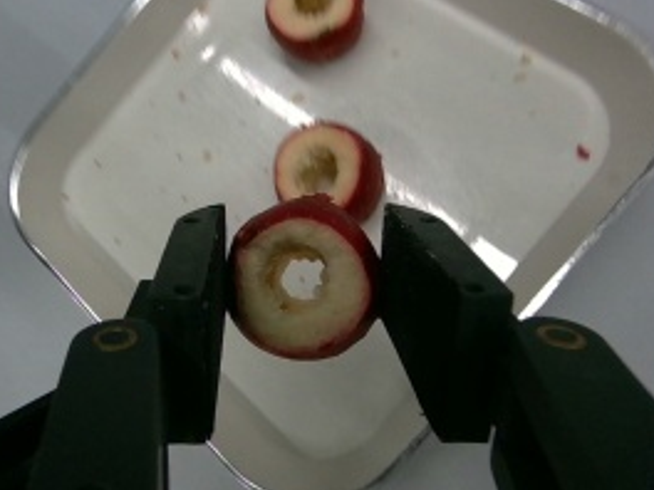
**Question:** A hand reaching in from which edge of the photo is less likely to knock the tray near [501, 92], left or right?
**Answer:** left

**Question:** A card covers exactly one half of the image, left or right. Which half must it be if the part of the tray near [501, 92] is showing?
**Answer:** left

